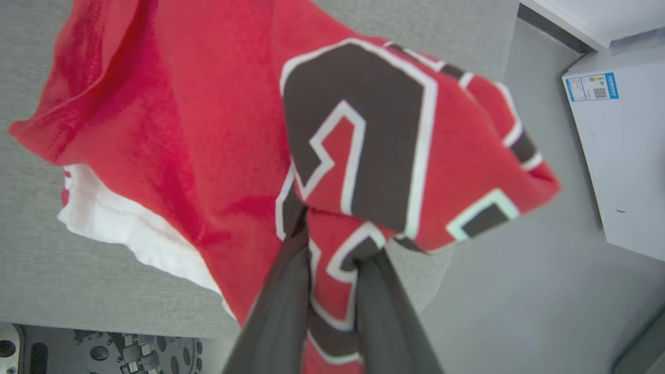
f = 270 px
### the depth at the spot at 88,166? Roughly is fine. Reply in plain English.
Looks like 13 centimetres.

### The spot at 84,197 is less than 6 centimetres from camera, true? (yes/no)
no

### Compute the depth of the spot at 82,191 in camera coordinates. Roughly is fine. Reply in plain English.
Roughly 13 centimetres from the viewpoint.

